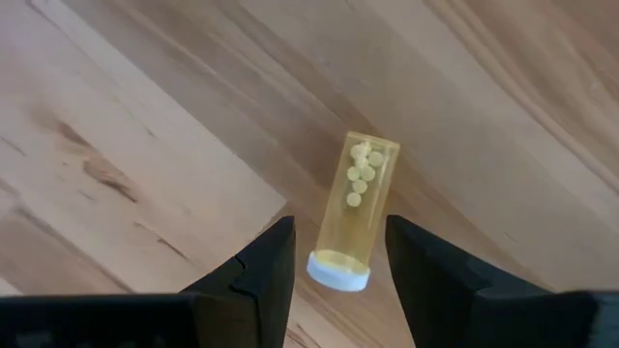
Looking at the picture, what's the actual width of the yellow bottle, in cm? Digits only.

2.5

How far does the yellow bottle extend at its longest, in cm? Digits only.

6.8

